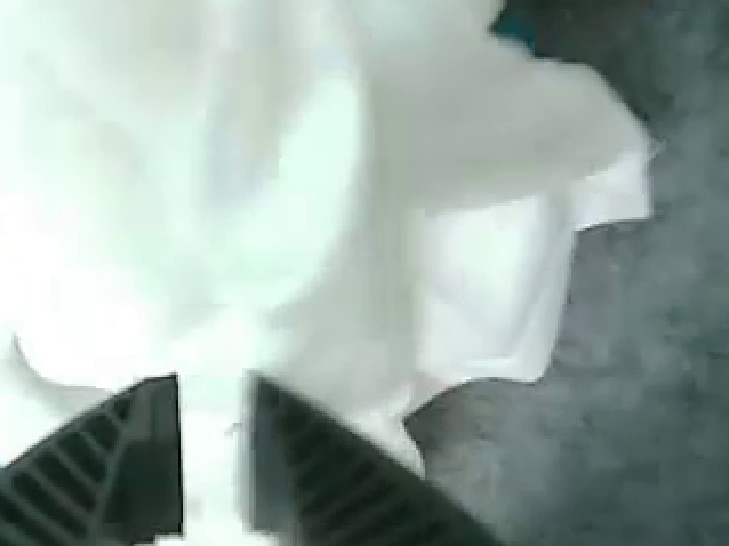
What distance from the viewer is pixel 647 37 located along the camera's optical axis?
0.652 feet

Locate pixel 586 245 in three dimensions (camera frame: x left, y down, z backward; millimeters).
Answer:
(-44, -6, -212)

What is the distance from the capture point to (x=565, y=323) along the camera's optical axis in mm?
217

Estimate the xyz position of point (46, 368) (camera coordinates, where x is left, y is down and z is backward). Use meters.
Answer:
(0.048, 0.015, -0.152)

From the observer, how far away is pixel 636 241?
214 mm

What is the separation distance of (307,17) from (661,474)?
15.5 cm

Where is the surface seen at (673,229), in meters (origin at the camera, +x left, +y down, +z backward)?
(-0.061, -0.009, -0.214)

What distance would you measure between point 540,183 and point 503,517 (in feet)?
0.323

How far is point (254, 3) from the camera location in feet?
0.372

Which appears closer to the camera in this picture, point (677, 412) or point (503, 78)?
point (503, 78)

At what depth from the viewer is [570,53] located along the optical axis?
19.8 cm

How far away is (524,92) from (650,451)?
0.379ft

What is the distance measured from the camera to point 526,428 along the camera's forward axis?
0.225 m

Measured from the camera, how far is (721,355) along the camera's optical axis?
22.6 cm

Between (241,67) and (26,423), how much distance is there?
0.243 feet

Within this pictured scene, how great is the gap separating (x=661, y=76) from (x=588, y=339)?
0.055 m

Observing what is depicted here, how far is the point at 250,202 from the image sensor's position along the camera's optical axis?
0.122 m

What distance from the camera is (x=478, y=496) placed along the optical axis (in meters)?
0.229

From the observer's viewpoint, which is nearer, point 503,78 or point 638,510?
point 503,78

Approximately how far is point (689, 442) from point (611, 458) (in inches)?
0.66
